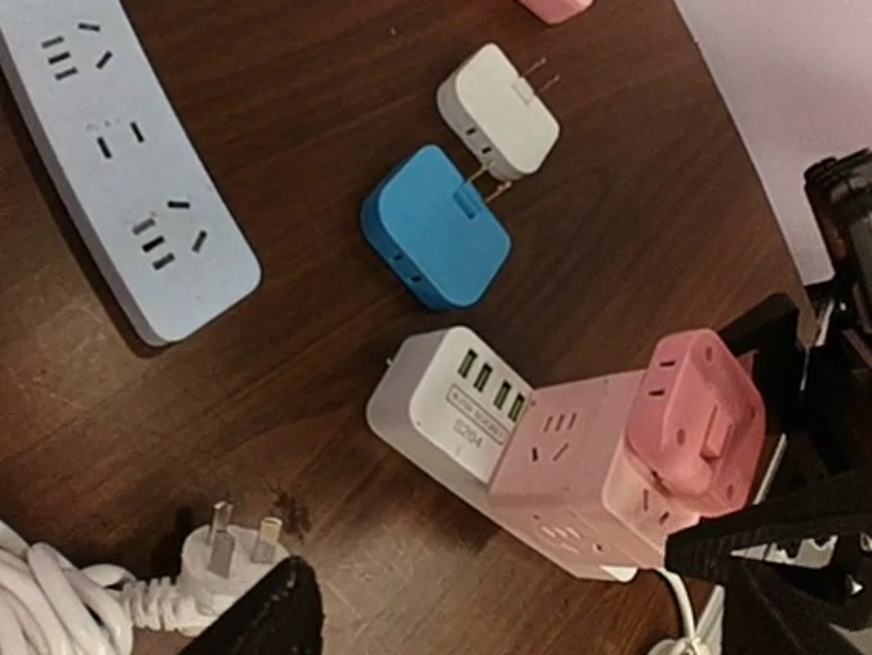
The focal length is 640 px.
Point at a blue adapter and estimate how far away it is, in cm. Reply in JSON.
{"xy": [436, 227], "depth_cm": 27.4}
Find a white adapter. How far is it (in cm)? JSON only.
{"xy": [499, 113], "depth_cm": 32.0}
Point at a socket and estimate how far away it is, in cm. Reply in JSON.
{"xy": [414, 408], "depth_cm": 22.9}
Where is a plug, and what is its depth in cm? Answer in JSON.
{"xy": [705, 417], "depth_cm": 21.8}
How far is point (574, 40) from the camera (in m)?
0.417
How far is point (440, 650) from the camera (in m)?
0.240
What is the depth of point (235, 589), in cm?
15.5
